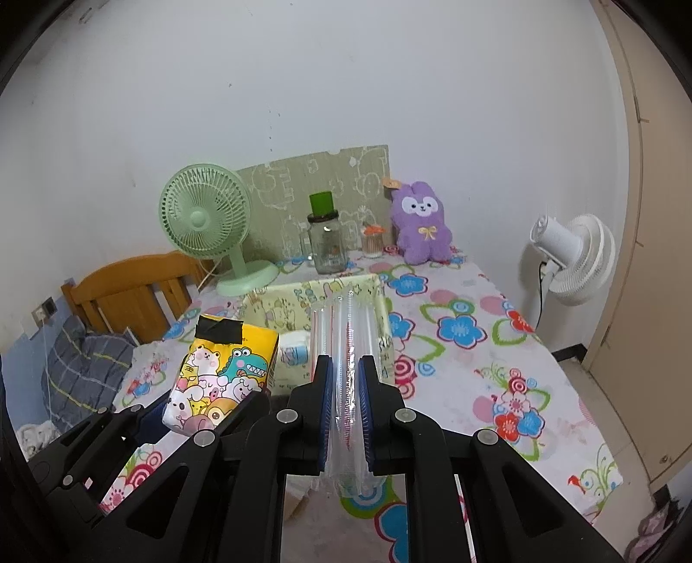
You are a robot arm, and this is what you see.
Tell me which of the spot at [303, 184] and the spot at [344, 413] is more distant from the lens.
Answer: The spot at [303, 184] sits farther back.
Roughly how far is the spot at [164, 151] from the spot at [388, 117] in the actual scene (centimeters)? No need to be exact.
Answer: 65 cm
Along the viewing direction, how far away is the spot at [388, 117] (centimeters)? No need to be exact.
Answer: That's 56 cm.
Of the spot at [148, 233] and the spot at [169, 149], which lies nearer to the camera?
Answer: Going with the spot at [169, 149].
Estimate the camera's range to the spot at [309, 88]. Answer in centimeters. No need to be exact.
Answer: Depth: 52 cm.
Camera distance of the spot at [164, 151] (centimeters)? No need to be exact.
Answer: The depth is 57 cm.
